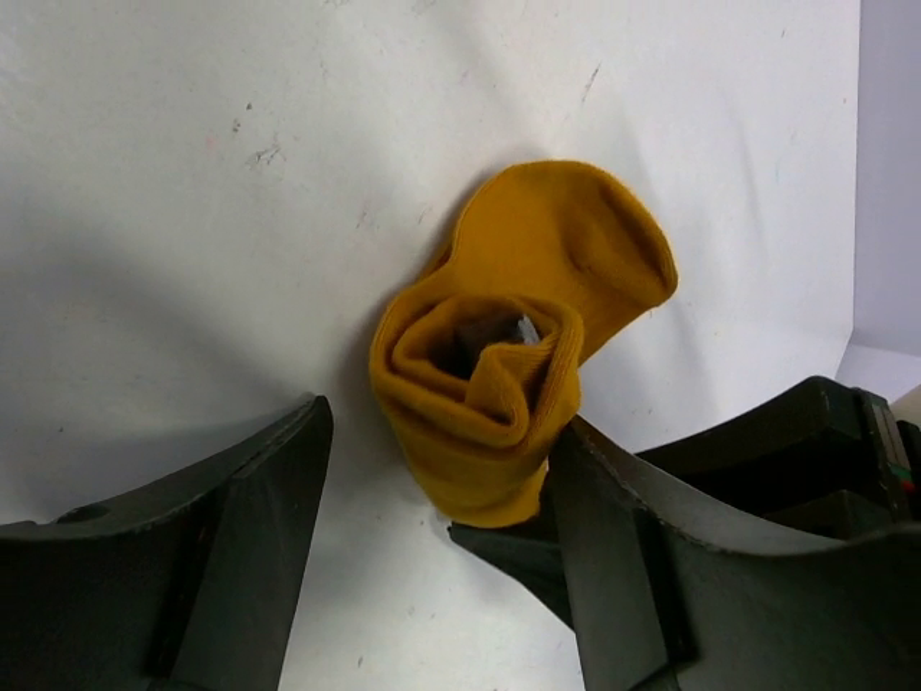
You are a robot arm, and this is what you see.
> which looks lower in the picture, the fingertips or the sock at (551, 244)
the fingertips
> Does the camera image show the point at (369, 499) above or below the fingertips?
below
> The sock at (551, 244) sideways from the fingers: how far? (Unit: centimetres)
right by 3.6
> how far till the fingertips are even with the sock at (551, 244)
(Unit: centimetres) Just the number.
6.5
